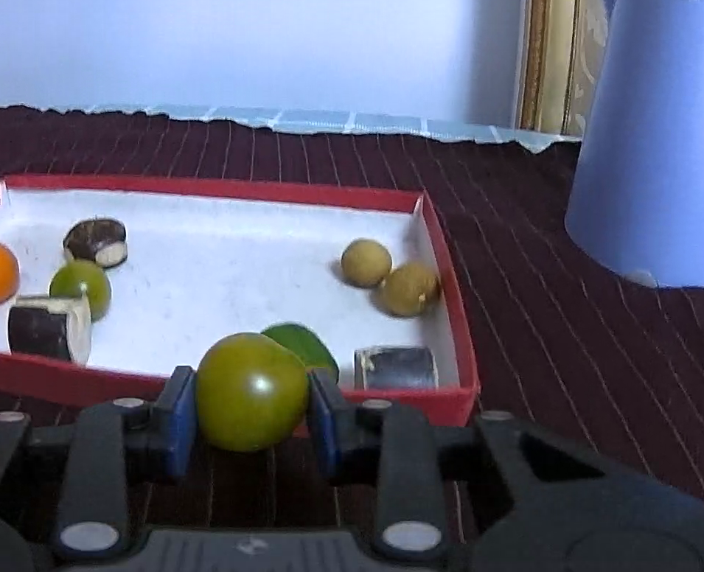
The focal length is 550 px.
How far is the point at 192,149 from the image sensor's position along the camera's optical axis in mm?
510

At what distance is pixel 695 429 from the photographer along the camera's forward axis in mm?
225

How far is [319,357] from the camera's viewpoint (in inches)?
8.61

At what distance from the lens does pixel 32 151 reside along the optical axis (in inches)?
19.43

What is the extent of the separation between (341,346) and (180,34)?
2.697 ft

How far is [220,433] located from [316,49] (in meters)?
0.836

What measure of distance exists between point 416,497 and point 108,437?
4.8 centimetres

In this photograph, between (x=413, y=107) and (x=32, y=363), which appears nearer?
(x=32, y=363)

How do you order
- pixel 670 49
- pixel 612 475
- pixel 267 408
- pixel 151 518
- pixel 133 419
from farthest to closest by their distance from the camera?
pixel 670 49 → pixel 151 518 → pixel 267 408 → pixel 133 419 → pixel 612 475

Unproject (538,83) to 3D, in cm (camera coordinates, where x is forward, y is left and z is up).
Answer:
(69.9, -26.9, 27.2)

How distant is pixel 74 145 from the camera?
513mm

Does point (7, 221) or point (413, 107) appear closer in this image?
point (7, 221)

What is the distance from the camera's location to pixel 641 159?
12.70 inches

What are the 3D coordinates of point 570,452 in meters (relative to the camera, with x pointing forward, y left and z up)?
(0.080, -0.035, -0.026)

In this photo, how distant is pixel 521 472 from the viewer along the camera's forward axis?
7.4 cm

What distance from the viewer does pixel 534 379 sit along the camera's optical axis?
25.8 cm

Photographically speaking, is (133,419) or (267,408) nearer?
(133,419)

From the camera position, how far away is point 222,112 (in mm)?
651

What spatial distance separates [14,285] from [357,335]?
0.196 m

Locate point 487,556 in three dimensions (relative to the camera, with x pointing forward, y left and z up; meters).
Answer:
(0.056, -0.017, -0.031)

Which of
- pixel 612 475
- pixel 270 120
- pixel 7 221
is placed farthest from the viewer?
pixel 270 120

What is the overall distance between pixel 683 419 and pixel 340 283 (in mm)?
206

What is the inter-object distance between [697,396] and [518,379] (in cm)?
10.6
